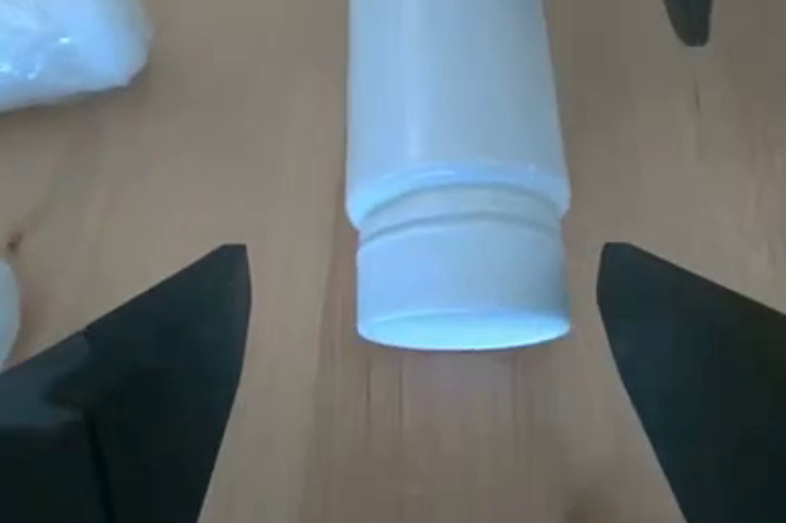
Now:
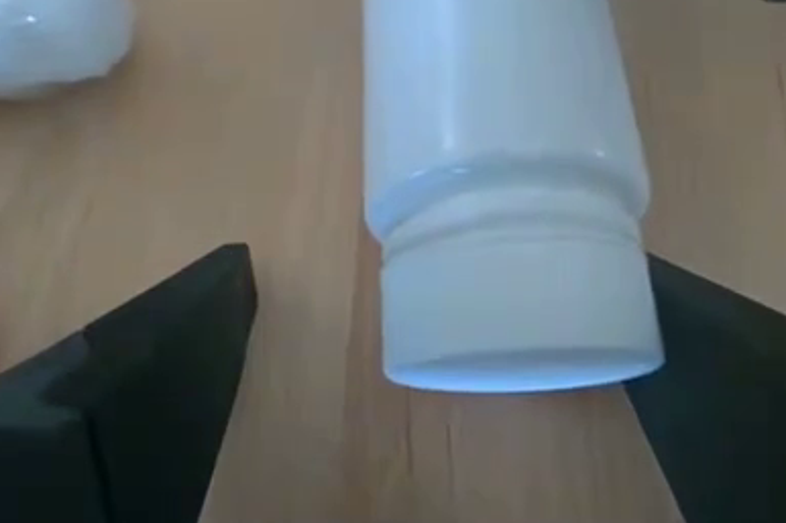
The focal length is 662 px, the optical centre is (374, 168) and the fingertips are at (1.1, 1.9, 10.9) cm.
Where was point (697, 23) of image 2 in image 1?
[624, 46]
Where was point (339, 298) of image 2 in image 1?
[319, 268]
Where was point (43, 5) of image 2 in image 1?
[77, 29]
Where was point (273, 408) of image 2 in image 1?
[263, 355]
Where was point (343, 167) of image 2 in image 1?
[325, 165]
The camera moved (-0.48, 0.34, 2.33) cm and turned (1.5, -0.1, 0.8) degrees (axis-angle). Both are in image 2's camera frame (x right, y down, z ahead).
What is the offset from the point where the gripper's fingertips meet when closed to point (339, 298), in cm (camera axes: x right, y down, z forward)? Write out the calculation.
In image 1: (319, 268)
Lens distortion: small
Corrected for the turn = (319, 268) rotated by (-1.5, 0.1, -0.8) degrees = (321, 287)
Shift in x = 321 − 339 = -18 px
Pixels from centre = 321 − 374 = -53 px
Depth = (focal length × move right − pixels from centre × move ahead) / shift = (662 × (-0.48) − (-53) × 2.33) / (-18) = (-317.76 − (-123.49)) / (-18) = -194.27 / (-18) = 10.8 cm
Right of the camera = (x − centre x) × depth / focal length = (339 − 374) × 10.8 / 662 = -0.6 cm
Down from the camera = (y − centre y) × depth / focal length = (298 − 168) × 10.8 / 662 = 2.1 cm
From the fingertips = (right, down, depth) − fingertips = (-0.6, 2.1, 10.8) − (1.1, 1.9, 10.9) = (-1.7, 0.2, -0.1) cm
Between the fingers? yes
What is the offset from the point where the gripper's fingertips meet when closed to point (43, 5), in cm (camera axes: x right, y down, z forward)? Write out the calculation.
In image 1: (77, 29)
Lens distortion: small
Corrected for the turn = (77, 29) rotated by (-1.5, 0.1, -0.8) degrees = (78, 51)
Shift in y = 51 − 5 = 46 px
Pixels from centre = 51 − 168 = -117 px
Depth = (focal length × move down − pixels from centre × move ahead) / shift = (662 × 0.34 − (-117) × 2.33) / 46 = (225.08 − (-272.61)) / 46 = 497.69 / 46 = 10.8 cm
Right of the camera = (x − centre x) × depth / focal length = (43 − 374) × 10.8 / 662 = -5.4 cm
Down from the camera = (y − centre y) × depth / focal length = (5 − 168) × 10.8 / 662 = -2.7 cm
From the fingertips = (right, down, depth) − fingertips = (-5.4, -2.7, 10.8) − (1.1, 1.9, 10.9) = (-6.5, -4.6, -0.1) cm
Between the fingers? no
